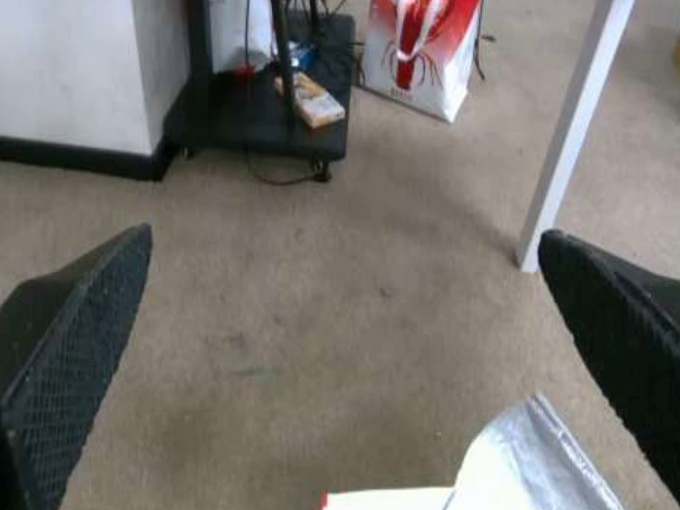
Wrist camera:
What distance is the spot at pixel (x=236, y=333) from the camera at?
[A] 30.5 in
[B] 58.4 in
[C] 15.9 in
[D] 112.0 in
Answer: A
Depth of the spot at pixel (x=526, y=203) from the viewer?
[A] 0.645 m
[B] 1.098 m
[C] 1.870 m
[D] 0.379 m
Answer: B
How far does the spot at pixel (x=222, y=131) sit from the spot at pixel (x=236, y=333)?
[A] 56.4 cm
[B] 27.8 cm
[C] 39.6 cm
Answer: C
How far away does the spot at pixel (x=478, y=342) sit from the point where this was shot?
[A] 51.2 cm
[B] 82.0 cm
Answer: B
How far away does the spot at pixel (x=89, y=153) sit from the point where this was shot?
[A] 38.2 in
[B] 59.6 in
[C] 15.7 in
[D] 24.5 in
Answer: A
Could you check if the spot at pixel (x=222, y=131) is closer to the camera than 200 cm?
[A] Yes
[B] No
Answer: A
